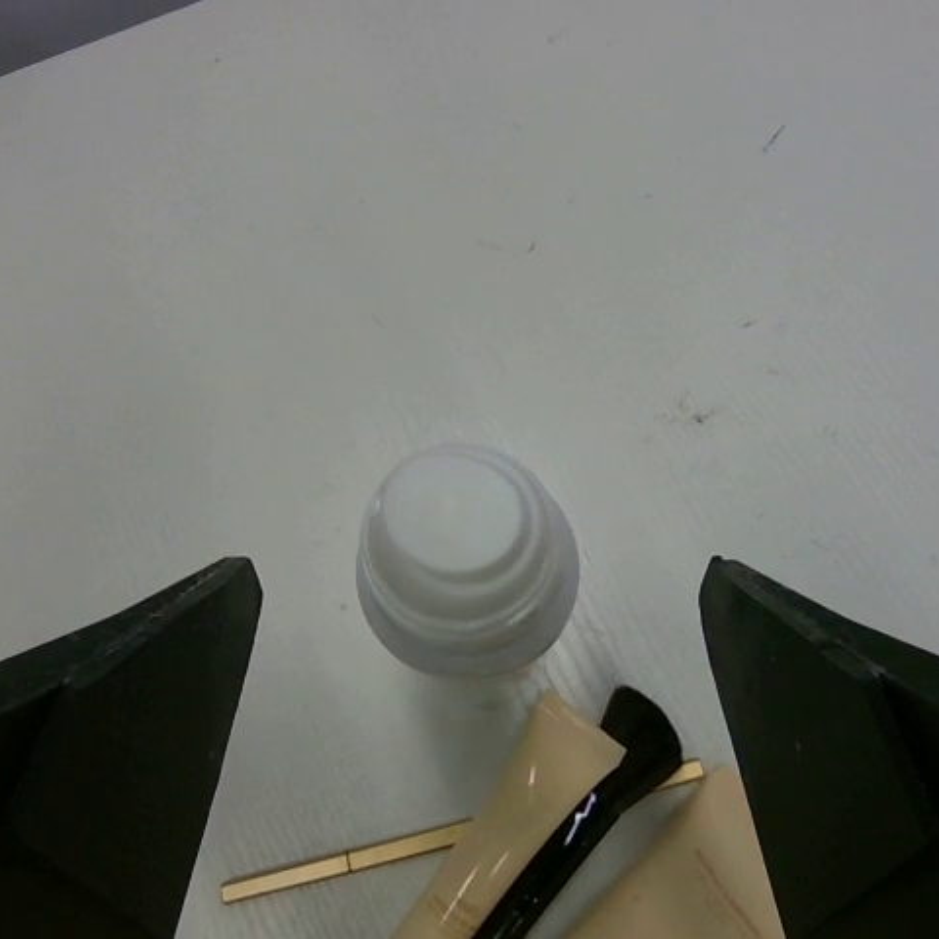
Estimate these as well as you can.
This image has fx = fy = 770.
Towing the upright white bottle located at 470,560 and the black brush located at 619,783 away from the lens together, is the upright white bottle located at 470,560 the trailing one?

Yes

Which side of the black brush located at 619,783, right or left from the camera's view, can a gripper come in from sideways with no risk of bumping the upright white bottle located at 470,560?

Right

Coming at the black brush located at 619,783 from the side opposite the upright white bottle located at 470,560: is that the right or left in the camera image?

Right

With y growing downward, would a filter keeping objects whose y is smaller than the y of the upright white bottle located at 470,560 keep the black brush located at 619,783?

No

